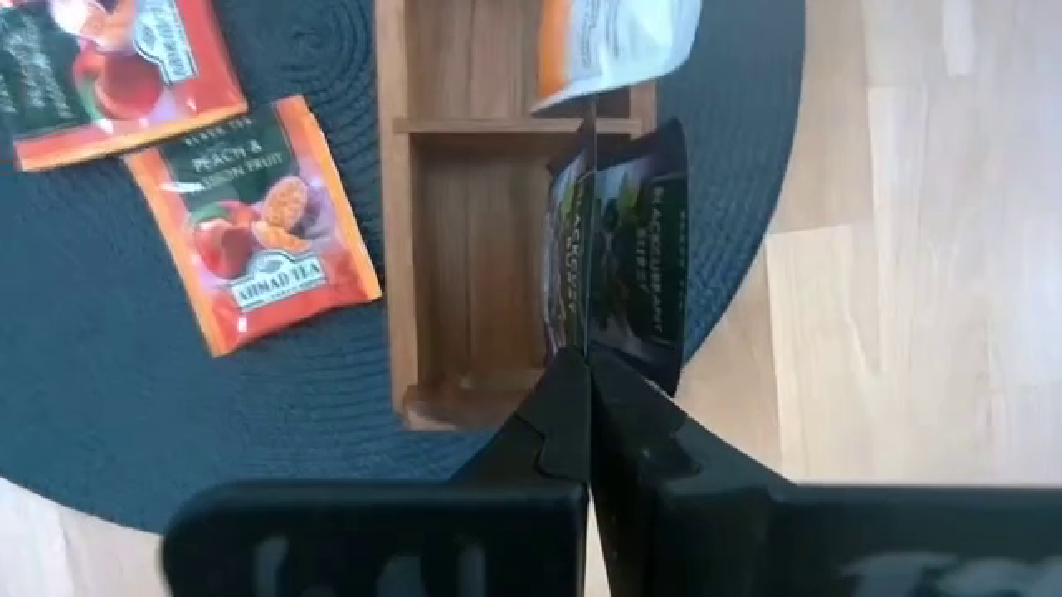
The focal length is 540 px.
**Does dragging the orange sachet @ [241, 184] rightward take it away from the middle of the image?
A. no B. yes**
A. no

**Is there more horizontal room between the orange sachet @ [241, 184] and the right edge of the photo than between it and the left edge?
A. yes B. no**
A. yes

